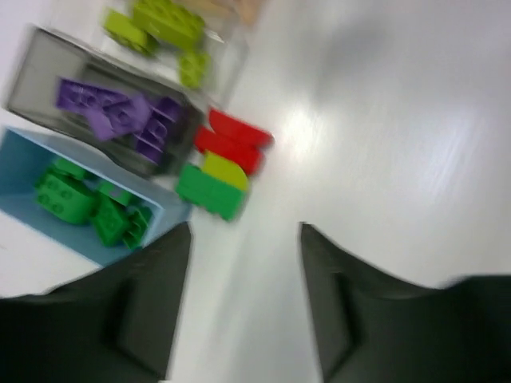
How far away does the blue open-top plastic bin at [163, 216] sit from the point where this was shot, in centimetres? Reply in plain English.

In this image, the depth of the blue open-top plastic bin at [163, 216] is roughly 25.7 centimetres.

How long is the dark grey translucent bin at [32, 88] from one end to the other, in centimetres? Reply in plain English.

The estimated length of the dark grey translucent bin at [32, 88] is 16.8 centimetres.

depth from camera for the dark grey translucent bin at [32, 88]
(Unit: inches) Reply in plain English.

The z-distance from the camera to the dark grey translucent bin at [32, 88] is 11.5 inches.

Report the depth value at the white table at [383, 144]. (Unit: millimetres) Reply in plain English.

Seen from the camera, the white table at [383, 144] lies at a depth of 297 millimetres.

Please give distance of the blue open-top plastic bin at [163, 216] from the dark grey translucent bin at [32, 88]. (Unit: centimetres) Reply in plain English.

Measured point to point, the blue open-top plastic bin at [163, 216] and the dark grey translucent bin at [32, 88] are 18.2 centimetres apart.

